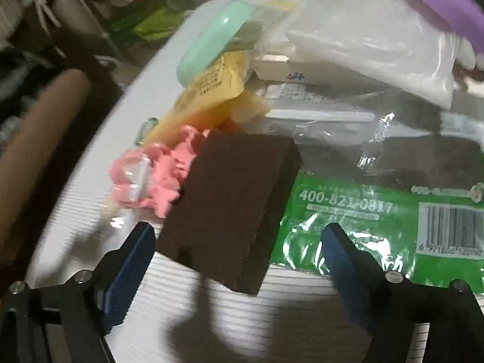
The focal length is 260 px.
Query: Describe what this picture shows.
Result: A gripper's two dark fingers reach towards a dark rectangular block on a pale surface, surrounded by plastic packaging and small colourful items.
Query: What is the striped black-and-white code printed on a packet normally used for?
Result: Scanning to identify a product
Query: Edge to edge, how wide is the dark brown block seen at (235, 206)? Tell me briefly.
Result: 6.7 cm
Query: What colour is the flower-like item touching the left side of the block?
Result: It is pink.
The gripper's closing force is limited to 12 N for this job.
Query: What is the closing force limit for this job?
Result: The closing force limit is 12 N.
